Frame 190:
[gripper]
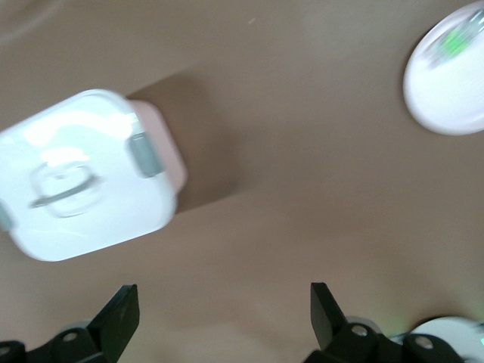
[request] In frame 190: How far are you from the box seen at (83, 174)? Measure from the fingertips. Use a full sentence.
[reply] From the fingertips, the distance to the box seen at (83, 174) comes to 40.8 cm.
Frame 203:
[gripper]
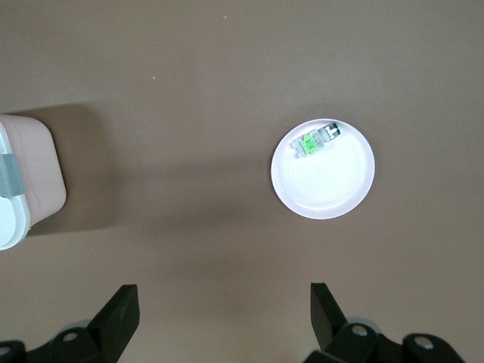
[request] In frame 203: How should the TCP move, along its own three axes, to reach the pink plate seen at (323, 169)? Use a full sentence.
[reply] Measured from the fingertips in the gripper frame, the pink plate seen at (323, 169) lies 16.2 cm right, 3.9 cm up and 38.5 cm forward.
